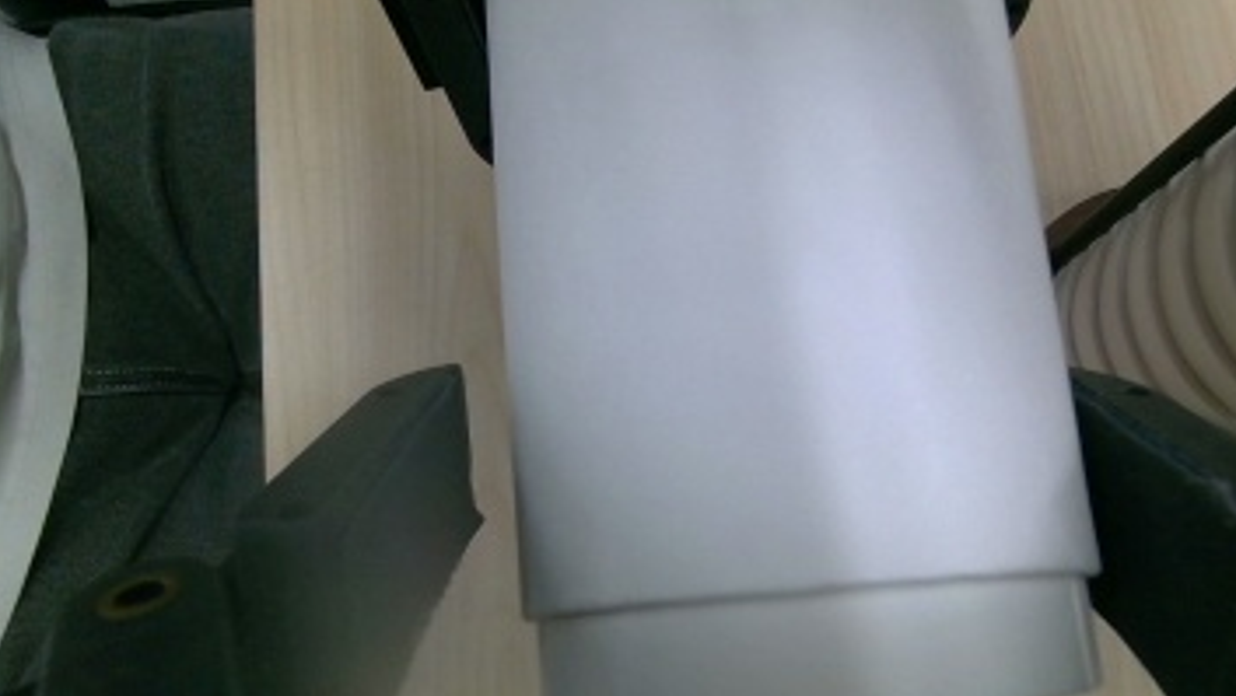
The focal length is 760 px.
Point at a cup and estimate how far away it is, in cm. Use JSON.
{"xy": [765, 271], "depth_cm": 7.0}
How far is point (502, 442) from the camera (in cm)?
25.0
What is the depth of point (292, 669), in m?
0.064
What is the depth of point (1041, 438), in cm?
7.5
